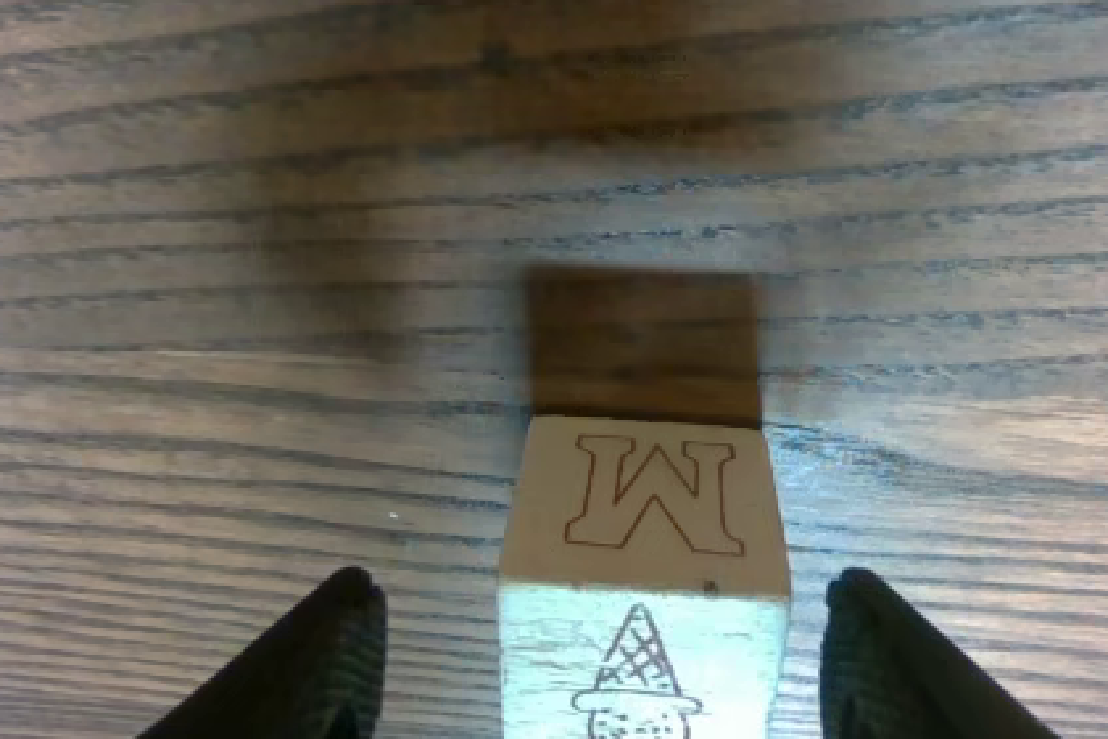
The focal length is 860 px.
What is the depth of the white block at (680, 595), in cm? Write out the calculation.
Physical size: about 2.9 cm
Opposite edges: (498, 583), (788, 603)
Apparent size = sqrt((788 - 498)^2 + (603 - 583)^2) = 291 px
Depth = focal length * physical size / apparent size = 860 * 2.9 / 291 = 8.6 cm
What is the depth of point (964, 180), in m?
0.094
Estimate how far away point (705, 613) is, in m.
0.086
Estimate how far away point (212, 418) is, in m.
0.118
